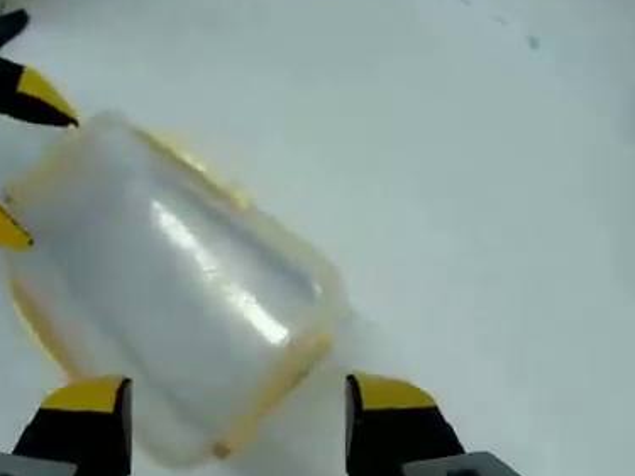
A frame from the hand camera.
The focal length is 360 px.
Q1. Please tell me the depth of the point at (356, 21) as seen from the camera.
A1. It's about 0.28 m away.

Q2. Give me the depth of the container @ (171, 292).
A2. I'd estimate 0.20 m.

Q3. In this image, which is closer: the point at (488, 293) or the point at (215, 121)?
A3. That would be the point at (488, 293).

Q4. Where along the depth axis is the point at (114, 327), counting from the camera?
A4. Estimated at 0.20 m.

